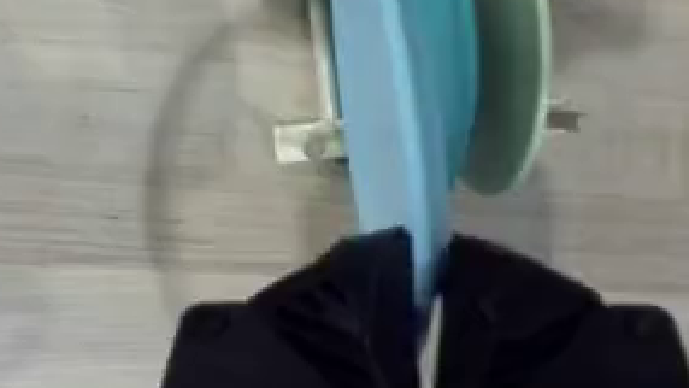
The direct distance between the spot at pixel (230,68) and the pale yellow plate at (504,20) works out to 133 millimetres.
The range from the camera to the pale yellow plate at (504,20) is 288 millimetres.
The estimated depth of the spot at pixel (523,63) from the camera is 277 millimetres.
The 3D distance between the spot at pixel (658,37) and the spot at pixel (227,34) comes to 192 millimetres.
